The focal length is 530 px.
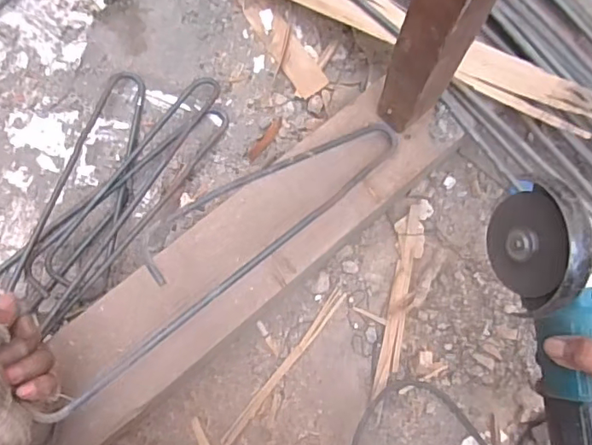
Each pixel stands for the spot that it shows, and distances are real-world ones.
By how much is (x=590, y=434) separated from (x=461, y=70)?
0.399 metres

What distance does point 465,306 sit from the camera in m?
0.628

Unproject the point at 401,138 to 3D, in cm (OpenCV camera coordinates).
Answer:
(11.9, -9.4, 61.2)

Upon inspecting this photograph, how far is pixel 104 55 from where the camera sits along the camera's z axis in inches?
27.05

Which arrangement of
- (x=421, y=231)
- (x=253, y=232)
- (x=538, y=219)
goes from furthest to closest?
(x=421, y=231) → (x=253, y=232) → (x=538, y=219)

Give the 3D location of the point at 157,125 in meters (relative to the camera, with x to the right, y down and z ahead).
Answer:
(-0.172, -0.120, 0.655)

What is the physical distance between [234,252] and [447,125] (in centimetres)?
28.3

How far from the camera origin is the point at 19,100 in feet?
2.195

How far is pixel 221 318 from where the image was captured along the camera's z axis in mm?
544

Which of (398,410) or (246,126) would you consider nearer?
(398,410)

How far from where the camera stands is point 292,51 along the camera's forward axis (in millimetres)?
703

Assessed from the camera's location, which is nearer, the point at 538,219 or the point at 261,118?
the point at 538,219

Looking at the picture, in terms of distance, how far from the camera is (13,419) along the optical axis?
40.2cm

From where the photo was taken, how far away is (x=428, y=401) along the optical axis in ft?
1.941

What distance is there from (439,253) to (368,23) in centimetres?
28.9

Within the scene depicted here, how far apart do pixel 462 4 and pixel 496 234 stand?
0.186 m

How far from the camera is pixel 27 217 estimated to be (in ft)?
2.054

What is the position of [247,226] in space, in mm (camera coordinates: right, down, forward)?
(-53, 5, 579)

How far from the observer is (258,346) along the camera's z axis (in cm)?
59.7

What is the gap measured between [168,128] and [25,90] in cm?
19.9

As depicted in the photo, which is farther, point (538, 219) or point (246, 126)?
point (246, 126)

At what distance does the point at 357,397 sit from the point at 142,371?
239 millimetres

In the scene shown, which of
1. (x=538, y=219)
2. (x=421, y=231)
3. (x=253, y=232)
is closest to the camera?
(x=538, y=219)
